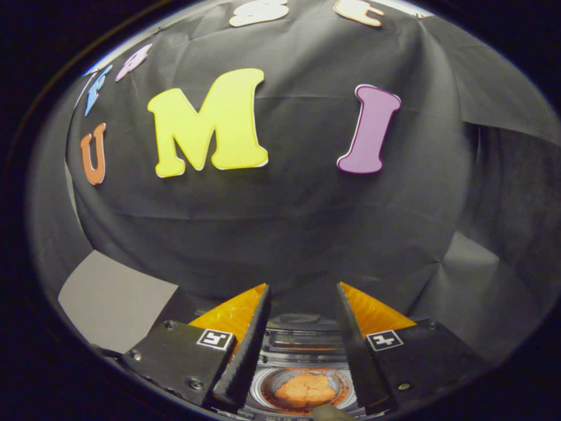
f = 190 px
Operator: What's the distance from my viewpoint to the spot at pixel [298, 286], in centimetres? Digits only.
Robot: 72.5
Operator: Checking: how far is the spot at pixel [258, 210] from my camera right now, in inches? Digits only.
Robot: 21.3
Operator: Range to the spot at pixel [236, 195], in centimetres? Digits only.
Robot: 51.8
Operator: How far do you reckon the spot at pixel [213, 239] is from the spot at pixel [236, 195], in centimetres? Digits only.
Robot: 21.8
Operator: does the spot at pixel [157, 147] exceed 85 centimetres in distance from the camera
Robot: no
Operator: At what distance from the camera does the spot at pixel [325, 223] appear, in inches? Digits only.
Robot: 21.9
